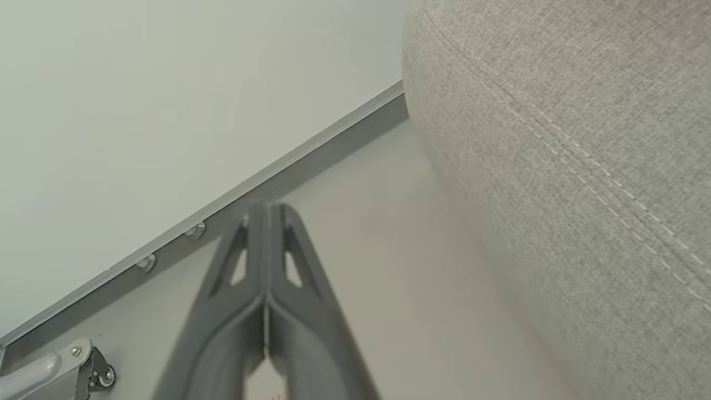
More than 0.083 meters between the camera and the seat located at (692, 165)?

Yes

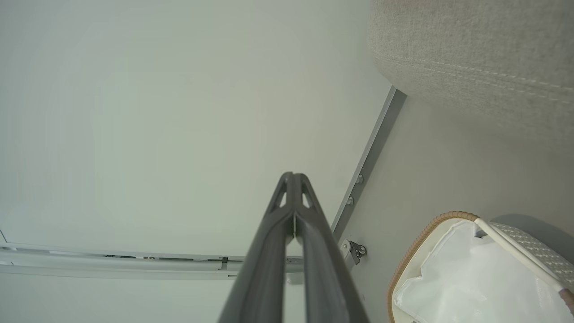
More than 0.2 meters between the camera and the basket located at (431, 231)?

Yes

